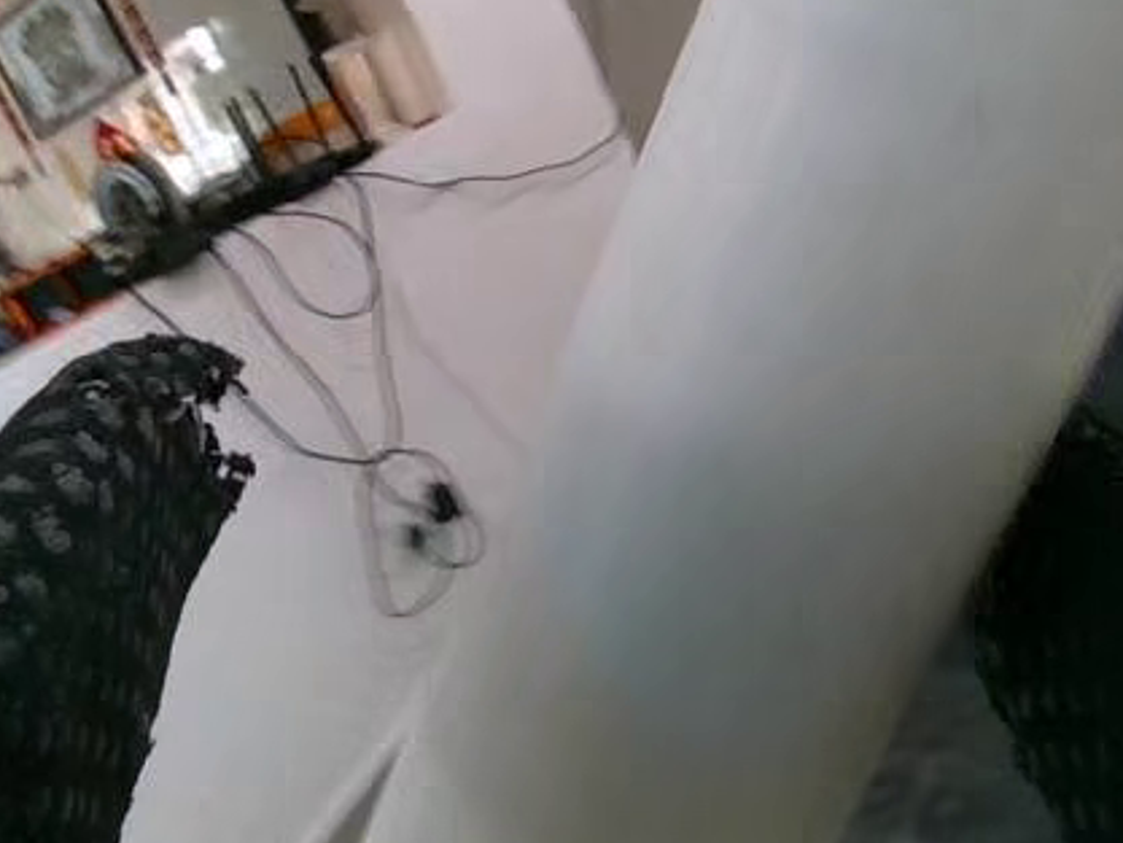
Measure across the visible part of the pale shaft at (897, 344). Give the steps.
Physical size ≈ 3.3 cm
Opposite edges: (615, 229), (1064, 412)
Size in pixels = √((1064 − 615)² + (412 − 229)²) = 485 px
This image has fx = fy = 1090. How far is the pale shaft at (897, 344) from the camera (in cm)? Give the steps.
Depth = focal length × physical size ÷ size in pixels = 1090 × 3.3 ÷ 485 = 7.4 cm
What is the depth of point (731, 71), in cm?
7.3
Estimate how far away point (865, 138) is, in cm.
6.7
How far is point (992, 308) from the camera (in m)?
0.069
